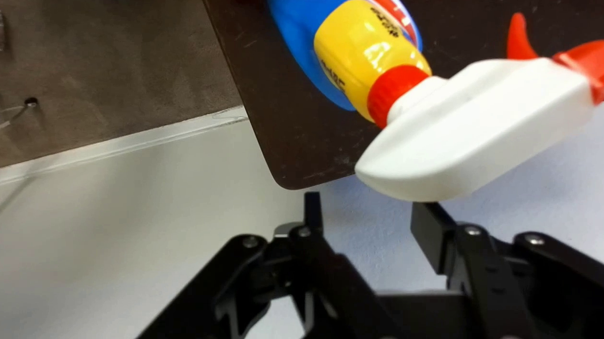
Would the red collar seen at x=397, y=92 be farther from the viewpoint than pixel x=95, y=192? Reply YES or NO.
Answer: NO
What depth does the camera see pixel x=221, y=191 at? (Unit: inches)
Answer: 35.4 in
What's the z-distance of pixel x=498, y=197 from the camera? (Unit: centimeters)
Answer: 67.8 cm
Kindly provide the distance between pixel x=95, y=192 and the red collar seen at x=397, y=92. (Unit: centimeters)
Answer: 108.7 cm
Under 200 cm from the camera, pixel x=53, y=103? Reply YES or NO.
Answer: YES
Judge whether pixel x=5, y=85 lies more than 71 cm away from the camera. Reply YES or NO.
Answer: YES
